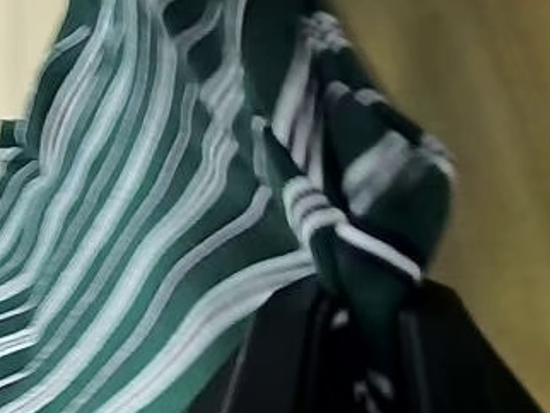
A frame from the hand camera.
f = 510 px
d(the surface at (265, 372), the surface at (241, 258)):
0.073m.
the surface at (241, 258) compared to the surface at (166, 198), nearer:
The surface at (241, 258).
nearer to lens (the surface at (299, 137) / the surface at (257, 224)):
The surface at (299, 137).
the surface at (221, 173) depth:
0.149m.
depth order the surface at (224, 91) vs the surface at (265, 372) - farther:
The surface at (224, 91).
